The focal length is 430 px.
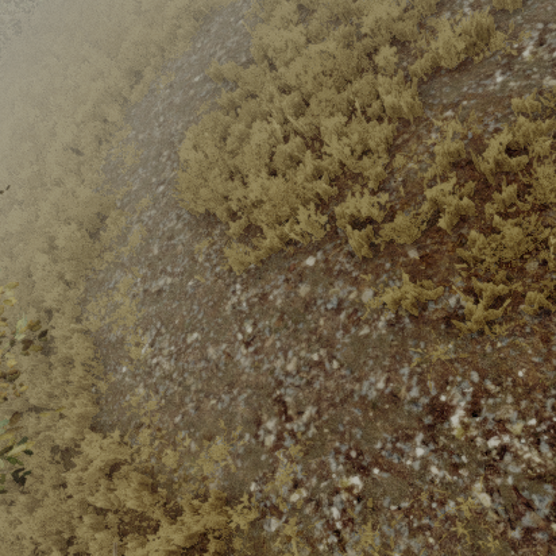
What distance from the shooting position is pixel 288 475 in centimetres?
475

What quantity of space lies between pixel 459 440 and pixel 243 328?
3244 millimetres

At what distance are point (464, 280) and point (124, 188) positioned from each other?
26.0ft

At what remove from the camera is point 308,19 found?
944 cm

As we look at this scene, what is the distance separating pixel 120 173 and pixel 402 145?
716 cm

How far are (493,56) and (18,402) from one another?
962 cm

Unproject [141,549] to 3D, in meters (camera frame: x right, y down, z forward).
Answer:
(-1.59, 3.18, 4.83)

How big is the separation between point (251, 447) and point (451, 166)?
4384mm

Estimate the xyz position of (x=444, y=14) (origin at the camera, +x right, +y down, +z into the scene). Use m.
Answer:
(2.69, -4.21, 7.23)

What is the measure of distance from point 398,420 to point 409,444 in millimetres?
270

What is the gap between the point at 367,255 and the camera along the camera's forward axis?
555 cm

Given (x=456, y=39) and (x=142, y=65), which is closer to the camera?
(x=456, y=39)

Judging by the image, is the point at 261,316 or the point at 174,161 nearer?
the point at 261,316

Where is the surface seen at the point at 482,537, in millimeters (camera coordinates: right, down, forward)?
(1788, 2275, 3576)

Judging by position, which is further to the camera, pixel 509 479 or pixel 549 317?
pixel 549 317

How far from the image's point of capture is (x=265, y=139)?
768 cm

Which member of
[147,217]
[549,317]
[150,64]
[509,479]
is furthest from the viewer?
[150,64]

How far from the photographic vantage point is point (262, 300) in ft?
20.7

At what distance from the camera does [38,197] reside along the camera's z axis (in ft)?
38.4

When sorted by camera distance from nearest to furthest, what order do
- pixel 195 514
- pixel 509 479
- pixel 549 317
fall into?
pixel 509 479 → pixel 549 317 → pixel 195 514

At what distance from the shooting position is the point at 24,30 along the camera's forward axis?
21877mm

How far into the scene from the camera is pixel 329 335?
540 centimetres

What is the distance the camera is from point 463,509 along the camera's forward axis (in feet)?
11.9
